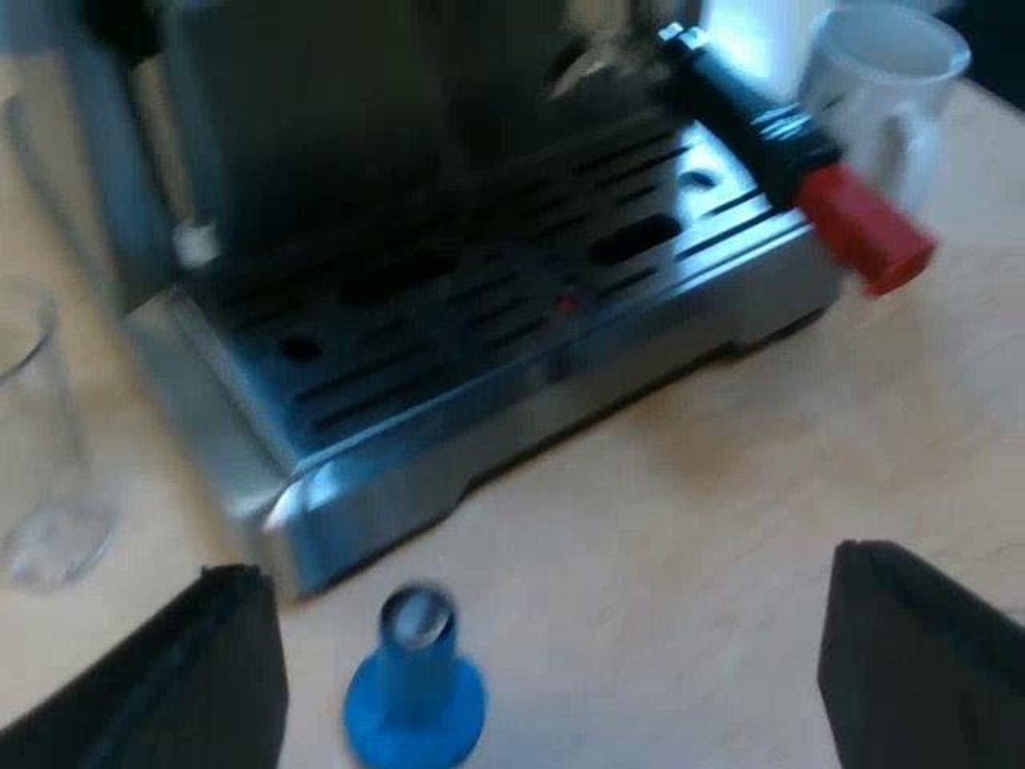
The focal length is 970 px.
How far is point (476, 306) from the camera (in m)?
0.42
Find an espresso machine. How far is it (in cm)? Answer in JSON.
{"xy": [401, 241], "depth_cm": 44.3}
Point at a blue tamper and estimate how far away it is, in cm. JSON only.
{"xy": [414, 681], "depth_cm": 31.1}
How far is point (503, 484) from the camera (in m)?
0.43
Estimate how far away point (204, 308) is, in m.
0.40
